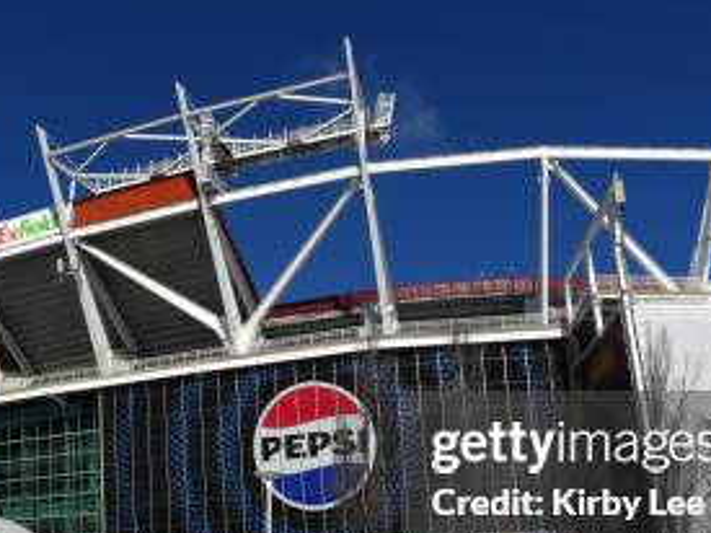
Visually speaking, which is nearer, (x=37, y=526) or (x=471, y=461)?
(x=471, y=461)

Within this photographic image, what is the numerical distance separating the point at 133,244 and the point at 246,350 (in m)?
10.5

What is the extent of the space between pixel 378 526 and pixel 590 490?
1618 centimetres

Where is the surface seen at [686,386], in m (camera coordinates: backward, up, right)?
(-50.82, -6.11, 16.57)

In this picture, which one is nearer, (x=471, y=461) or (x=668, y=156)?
(x=471, y=461)

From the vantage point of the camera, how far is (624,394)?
52.1 m

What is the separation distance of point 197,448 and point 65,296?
1502 cm

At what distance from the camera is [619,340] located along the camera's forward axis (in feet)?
178

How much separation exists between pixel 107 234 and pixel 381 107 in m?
19.5

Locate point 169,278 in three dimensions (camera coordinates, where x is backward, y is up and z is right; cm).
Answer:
(-6456, -79, -1260)

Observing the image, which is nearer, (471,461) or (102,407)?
(471,461)

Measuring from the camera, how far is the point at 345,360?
59316mm

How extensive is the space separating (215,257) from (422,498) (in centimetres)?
1955

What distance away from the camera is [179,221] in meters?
61.9

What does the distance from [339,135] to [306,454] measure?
65.2 ft

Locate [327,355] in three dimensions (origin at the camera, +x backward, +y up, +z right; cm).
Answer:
(-5940, -548, -181)

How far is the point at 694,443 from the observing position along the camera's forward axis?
42526 mm

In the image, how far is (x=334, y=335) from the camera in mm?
60609

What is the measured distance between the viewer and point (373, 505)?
3091cm

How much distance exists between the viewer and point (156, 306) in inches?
2585

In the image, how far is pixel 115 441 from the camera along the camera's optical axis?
62980 millimetres
